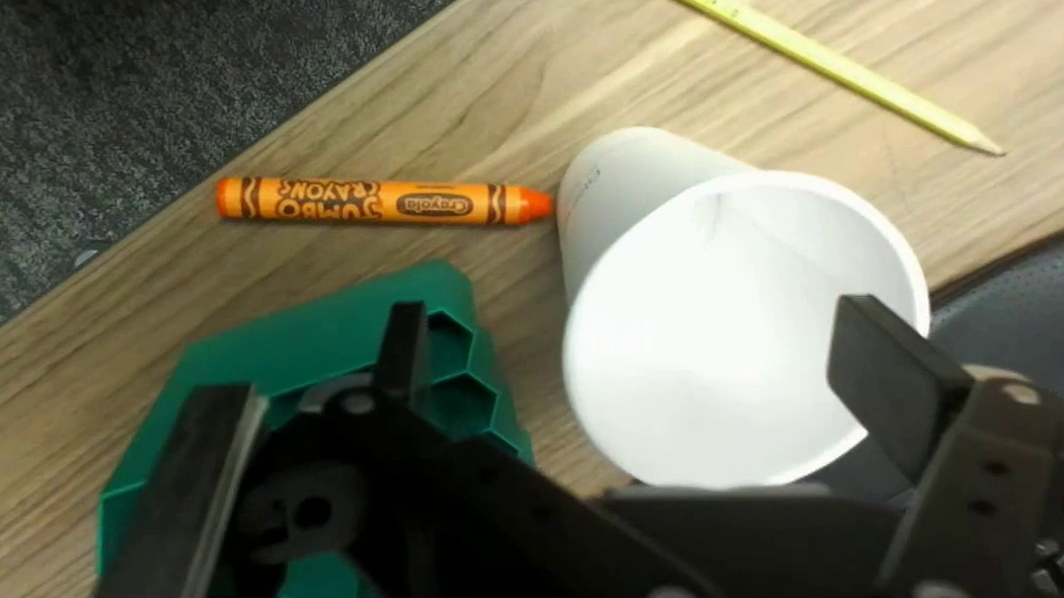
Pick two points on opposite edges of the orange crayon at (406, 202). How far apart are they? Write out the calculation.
True size ≈ 12.1 cm
Edges: (215, 197), (553, 207)
Apparent size = √((553 − 215)² + (207 − 197)²) = 338 px
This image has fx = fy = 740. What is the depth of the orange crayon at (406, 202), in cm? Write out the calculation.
Distance from the camera = focal length × true size / apparent size = 740 × 12.1 / 338 = 26.5 cm
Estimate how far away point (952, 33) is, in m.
0.287
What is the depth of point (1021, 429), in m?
0.106
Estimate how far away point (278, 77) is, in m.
1.009
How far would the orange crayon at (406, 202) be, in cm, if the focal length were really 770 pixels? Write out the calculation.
Distance from the camera = focal length × true size / apparent size = 770 × 12.1 / 338 = 27.6 cm
